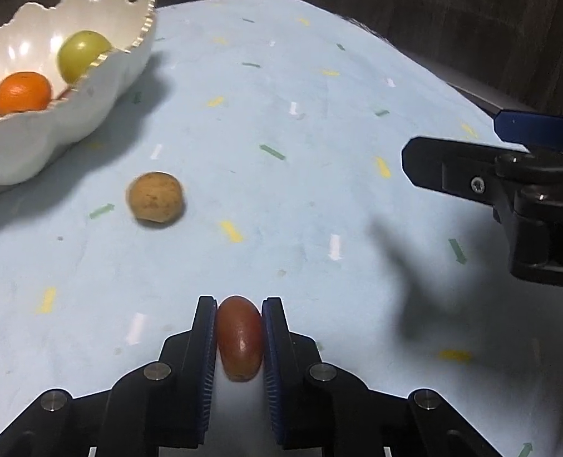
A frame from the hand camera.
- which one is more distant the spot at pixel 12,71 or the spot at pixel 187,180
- It would be the spot at pixel 12,71.
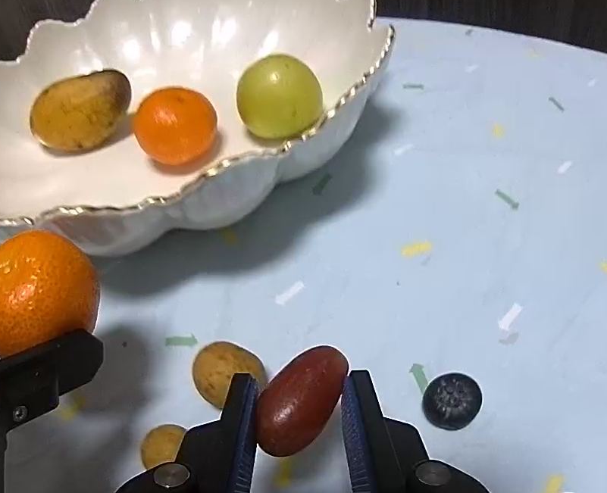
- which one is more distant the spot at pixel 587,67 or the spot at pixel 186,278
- It would be the spot at pixel 587,67.
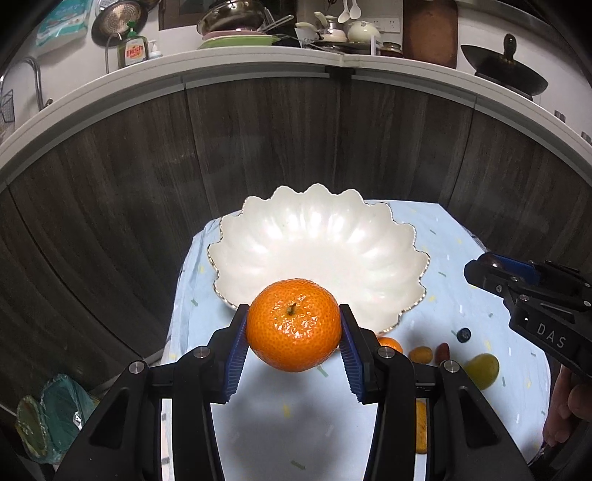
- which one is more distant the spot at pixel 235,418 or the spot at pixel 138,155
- It would be the spot at pixel 138,155.
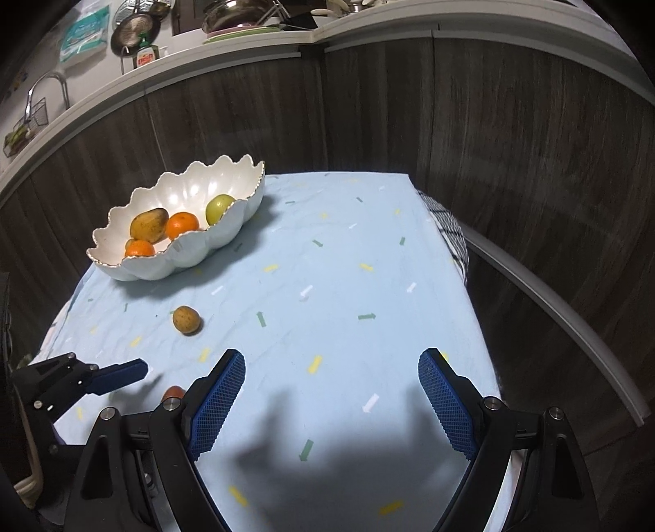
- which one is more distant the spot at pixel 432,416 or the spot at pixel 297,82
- It would be the spot at pixel 297,82.
